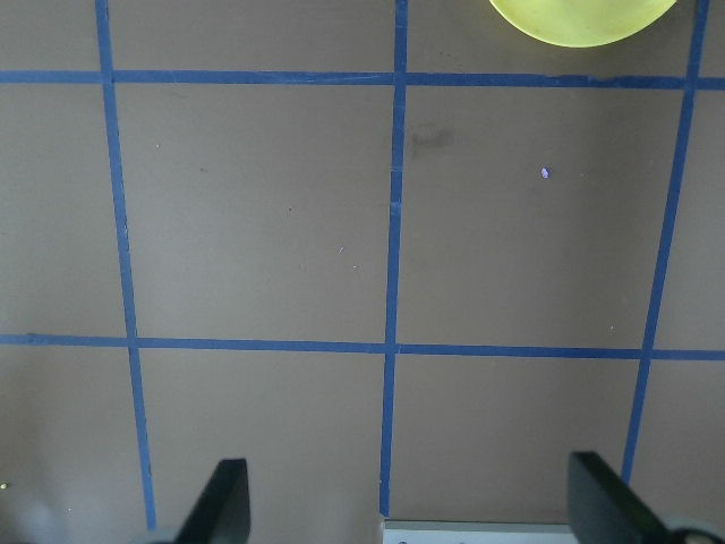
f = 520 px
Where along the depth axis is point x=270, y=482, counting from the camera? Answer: 53.3 centimetres
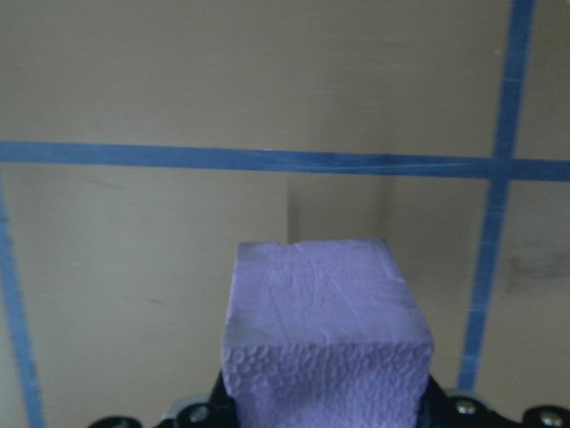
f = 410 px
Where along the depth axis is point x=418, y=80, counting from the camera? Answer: 19.7 centimetres
